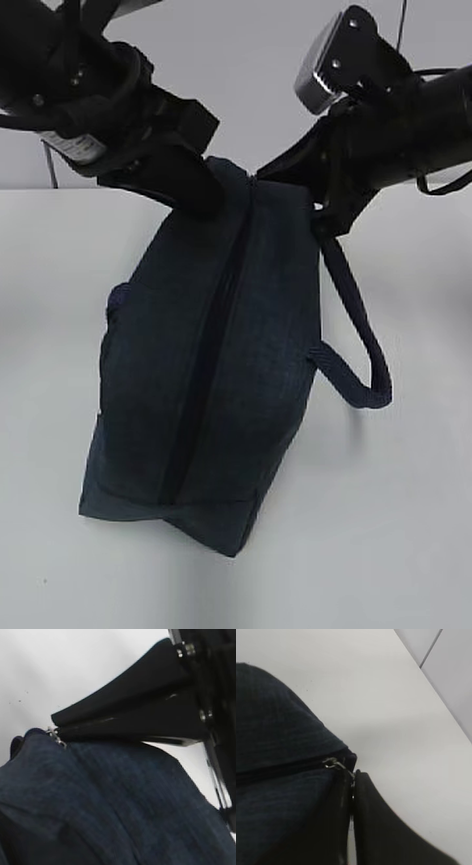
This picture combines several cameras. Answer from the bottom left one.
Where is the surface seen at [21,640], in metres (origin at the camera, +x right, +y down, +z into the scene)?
(-0.120, -0.132, 0.393)

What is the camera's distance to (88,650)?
1.399 feet

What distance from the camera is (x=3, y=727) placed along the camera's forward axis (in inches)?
14.15

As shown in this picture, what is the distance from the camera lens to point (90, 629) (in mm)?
435

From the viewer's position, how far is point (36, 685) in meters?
0.39

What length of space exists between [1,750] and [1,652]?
0.12 metres

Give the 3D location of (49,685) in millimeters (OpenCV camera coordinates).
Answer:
(-85, -76, 393)

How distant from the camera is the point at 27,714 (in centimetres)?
37.4

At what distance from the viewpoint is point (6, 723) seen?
362 mm

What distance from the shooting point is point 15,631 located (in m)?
0.39

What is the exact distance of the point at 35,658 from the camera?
39.5cm

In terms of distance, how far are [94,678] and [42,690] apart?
0.238ft

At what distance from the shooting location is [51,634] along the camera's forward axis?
410 mm

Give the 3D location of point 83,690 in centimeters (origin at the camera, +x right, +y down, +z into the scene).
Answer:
(-4.5, -7.3, 40.9)
